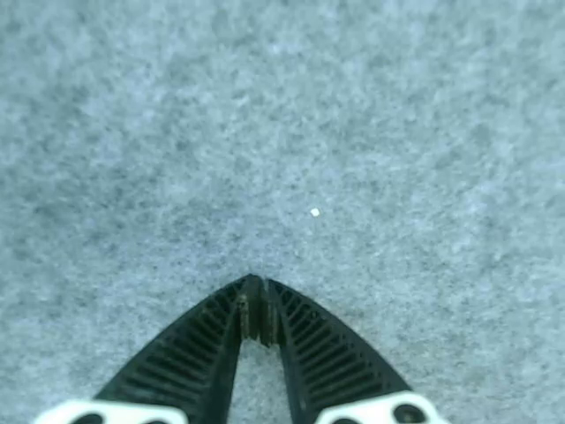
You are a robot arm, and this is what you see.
Given 300 millimetres, is pixel (x=108, y=292) nearer the camera than that?
Answer:
yes
What is the depth value of pixel (x=208, y=218)?
Answer:
around 145 millimetres
What's the 3D distance pixel (x=108, y=292) to pixel (x=110, y=392)?
Answer:
around 69 millimetres
Tell me the distance between the camera and pixel (x=214, y=268).
Answer:
around 149 millimetres
Can you tell how far pixel (x=110, y=392) is from the camera?
Answer:
around 83 millimetres
Tell me whether pixel (x=244, y=326) is closer to the camera than pixel (x=109, y=292).
Answer:
yes
